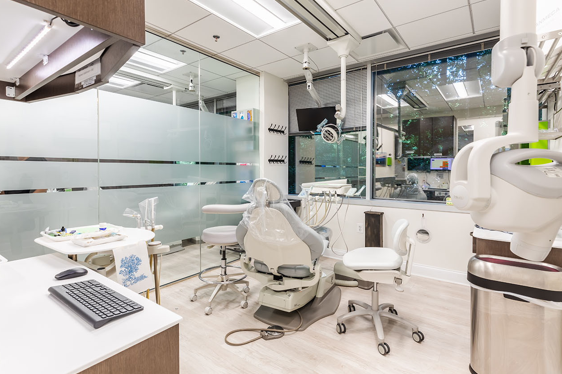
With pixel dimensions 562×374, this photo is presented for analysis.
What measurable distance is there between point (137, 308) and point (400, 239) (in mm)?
1746

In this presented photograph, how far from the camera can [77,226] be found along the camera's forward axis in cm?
229

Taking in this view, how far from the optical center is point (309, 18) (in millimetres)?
2465

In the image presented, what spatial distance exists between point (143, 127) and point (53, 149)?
768 mm

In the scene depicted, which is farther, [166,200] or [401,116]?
[401,116]

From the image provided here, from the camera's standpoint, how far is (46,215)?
83.7 inches

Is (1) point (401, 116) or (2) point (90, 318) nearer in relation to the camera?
(2) point (90, 318)

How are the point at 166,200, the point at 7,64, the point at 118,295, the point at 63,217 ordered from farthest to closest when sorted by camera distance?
the point at 166,200 > the point at 63,217 > the point at 7,64 > the point at 118,295

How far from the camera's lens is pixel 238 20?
2.63 m

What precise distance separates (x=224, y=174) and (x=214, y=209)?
48.1 inches

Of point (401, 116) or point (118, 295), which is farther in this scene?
point (401, 116)

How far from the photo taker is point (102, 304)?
97 cm

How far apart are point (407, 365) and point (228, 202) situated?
2.54 meters

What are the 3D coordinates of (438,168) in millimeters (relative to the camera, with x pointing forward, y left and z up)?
(3346, -1792, 211)

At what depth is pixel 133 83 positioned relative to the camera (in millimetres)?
2652

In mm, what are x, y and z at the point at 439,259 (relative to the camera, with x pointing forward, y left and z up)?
(3203, -1732, -800)

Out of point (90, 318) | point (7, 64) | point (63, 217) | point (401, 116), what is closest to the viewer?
point (90, 318)

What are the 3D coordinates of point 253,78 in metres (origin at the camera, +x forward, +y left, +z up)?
(3.99, 0.38, 1.50)

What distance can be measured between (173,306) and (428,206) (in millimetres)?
2838

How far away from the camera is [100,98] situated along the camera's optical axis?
243cm

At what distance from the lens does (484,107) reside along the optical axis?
3.10m

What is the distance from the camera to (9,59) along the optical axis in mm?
1246

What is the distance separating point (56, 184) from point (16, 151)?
0.33 m
